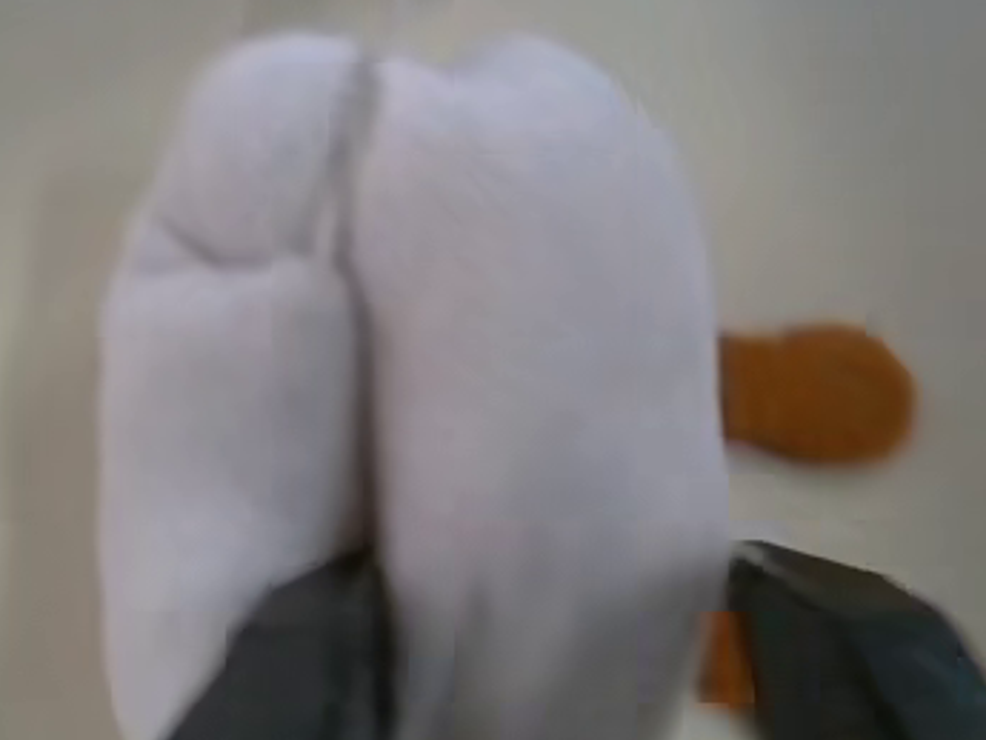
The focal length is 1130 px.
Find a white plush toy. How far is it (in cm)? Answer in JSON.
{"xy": [507, 310], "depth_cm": 8.4}
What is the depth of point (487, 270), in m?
0.09
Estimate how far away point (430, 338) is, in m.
0.09
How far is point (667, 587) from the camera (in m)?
0.09
